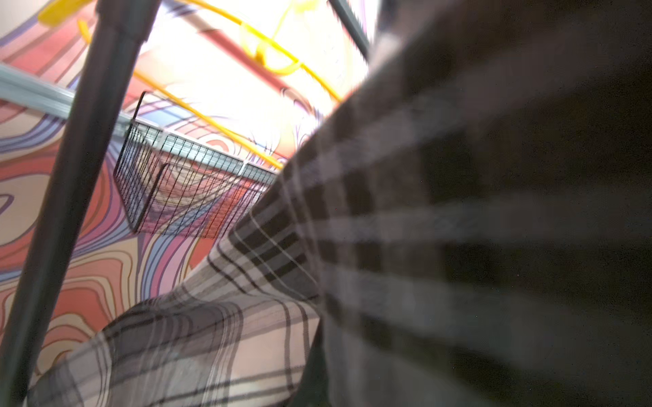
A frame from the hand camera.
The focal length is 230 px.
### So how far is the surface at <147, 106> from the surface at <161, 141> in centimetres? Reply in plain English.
It comes to 6.3 cm.

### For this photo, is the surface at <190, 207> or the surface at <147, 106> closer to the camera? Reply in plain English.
It looks like the surface at <147, 106> is nearer.

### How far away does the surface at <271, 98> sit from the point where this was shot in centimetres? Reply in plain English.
Roughly 50.9 cm from the viewpoint.

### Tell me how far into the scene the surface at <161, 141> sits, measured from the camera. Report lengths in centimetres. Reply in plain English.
It's roughly 35.2 cm from the lens.

